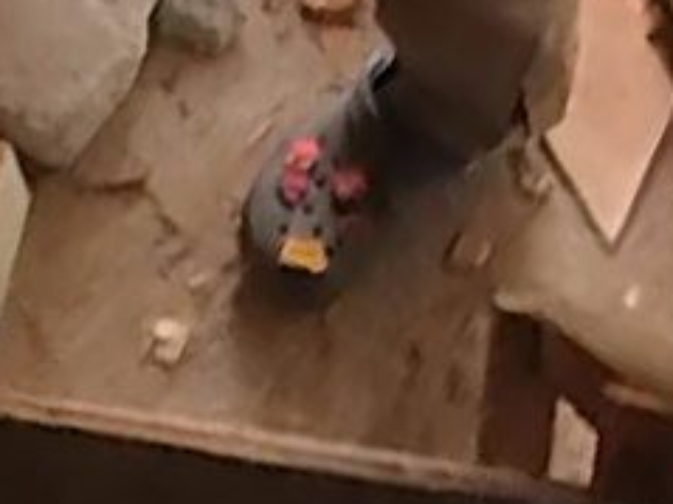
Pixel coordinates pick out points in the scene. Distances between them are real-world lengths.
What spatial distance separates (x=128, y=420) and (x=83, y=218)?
0.564 meters

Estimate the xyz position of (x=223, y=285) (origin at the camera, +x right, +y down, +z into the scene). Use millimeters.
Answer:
(-79, 23, 1151)

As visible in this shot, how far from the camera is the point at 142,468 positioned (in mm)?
608

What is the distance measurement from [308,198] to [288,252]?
0.040m

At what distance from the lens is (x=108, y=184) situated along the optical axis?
116.9 centimetres

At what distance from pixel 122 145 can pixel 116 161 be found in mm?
14

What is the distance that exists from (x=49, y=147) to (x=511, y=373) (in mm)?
394

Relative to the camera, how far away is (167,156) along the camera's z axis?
3.851ft

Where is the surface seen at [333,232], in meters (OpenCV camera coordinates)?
(-0.002, -0.014, 1.120)

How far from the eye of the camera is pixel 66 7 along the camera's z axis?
1149mm

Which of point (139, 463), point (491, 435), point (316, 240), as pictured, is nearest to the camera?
point (139, 463)

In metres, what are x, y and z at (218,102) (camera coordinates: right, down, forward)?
(-0.086, -0.108, 1.184)

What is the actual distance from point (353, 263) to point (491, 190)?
0.116 metres

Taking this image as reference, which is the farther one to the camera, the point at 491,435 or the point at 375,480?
the point at 491,435

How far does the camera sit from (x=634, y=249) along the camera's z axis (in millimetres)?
1175

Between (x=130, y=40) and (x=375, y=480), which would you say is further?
(x=130, y=40)

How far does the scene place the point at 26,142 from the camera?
113.7 cm

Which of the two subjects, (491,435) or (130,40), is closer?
(491,435)

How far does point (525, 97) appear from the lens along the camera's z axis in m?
1.025

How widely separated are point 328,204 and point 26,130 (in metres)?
0.217

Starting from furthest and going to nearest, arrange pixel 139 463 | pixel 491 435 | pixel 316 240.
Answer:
pixel 316 240, pixel 491 435, pixel 139 463

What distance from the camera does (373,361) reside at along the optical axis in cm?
113.0

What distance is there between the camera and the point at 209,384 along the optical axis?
1131 mm
